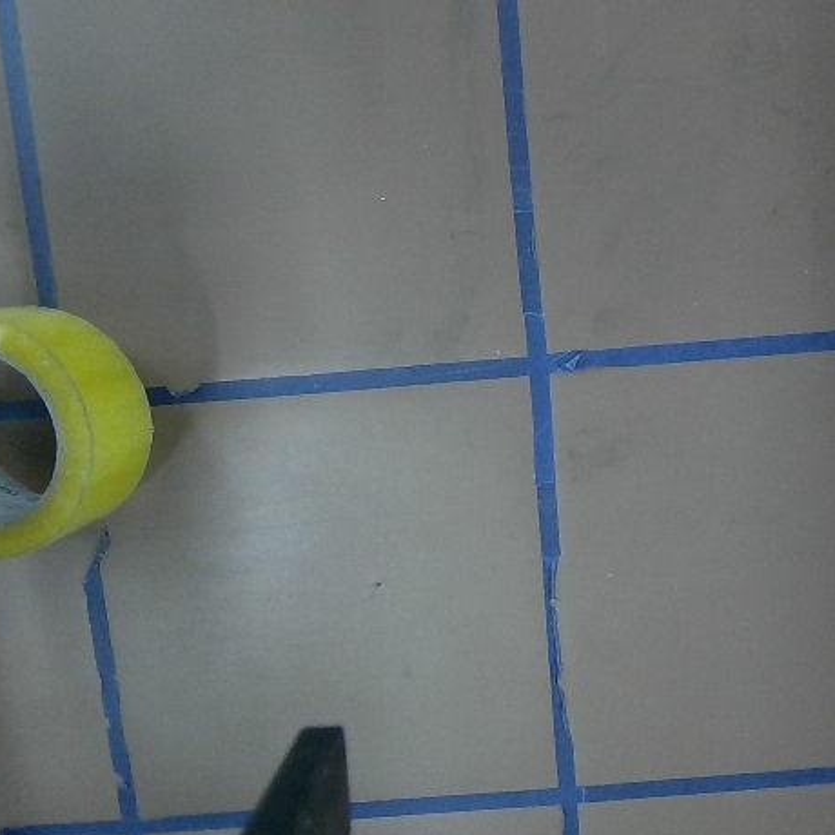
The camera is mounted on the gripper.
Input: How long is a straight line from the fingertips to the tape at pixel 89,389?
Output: About 30.9 cm
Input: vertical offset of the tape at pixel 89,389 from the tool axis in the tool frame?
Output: Up: 5.9 cm
